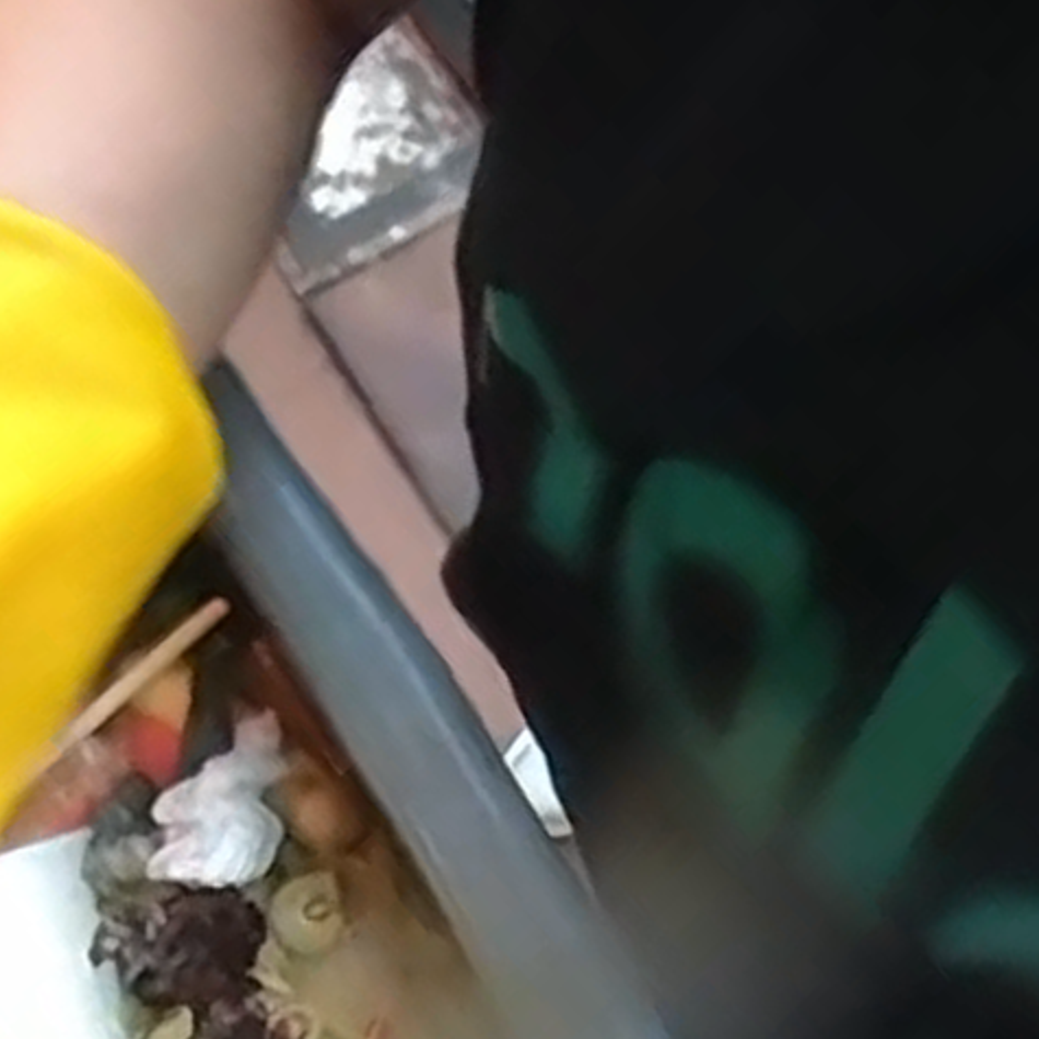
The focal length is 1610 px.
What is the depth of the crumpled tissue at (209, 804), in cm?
44.8
